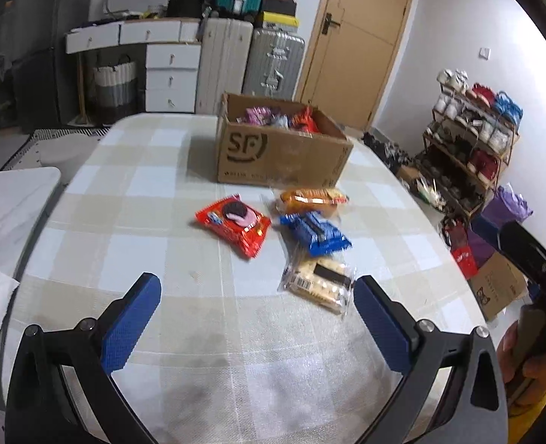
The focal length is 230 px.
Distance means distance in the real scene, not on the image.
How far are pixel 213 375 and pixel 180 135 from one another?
17.42 inches

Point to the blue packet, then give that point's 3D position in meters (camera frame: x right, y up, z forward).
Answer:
(316, 232), at (0.053, -0.013, 0.277)

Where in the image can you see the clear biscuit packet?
[318,287]

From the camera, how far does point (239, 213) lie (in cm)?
27.9

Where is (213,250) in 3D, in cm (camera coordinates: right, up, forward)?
(-7.0, -3.4, 26.7)

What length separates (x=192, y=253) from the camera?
0.256m

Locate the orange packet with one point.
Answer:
(315, 199)

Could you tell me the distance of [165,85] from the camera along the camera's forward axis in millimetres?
1206

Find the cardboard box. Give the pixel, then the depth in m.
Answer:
(282, 157), 0.335 m

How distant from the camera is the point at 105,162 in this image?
32.5 centimetres

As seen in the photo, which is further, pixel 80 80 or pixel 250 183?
pixel 80 80

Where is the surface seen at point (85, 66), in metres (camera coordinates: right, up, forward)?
(-1.321, 1.087, 0.950)

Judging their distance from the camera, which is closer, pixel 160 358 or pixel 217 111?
pixel 160 358

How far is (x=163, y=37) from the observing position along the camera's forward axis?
3.147ft

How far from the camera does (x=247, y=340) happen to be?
20.3 cm

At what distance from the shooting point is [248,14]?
1023 millimetres

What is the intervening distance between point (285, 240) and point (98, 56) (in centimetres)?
207.4

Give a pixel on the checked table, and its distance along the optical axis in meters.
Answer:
(120,206), 0.272 meters

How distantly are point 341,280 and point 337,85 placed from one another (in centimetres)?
224.1

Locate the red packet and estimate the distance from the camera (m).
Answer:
[234, 225], 0.271 m

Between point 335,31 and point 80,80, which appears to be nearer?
point 80,80

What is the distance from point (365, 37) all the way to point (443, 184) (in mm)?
1536

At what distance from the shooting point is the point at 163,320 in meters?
0.192
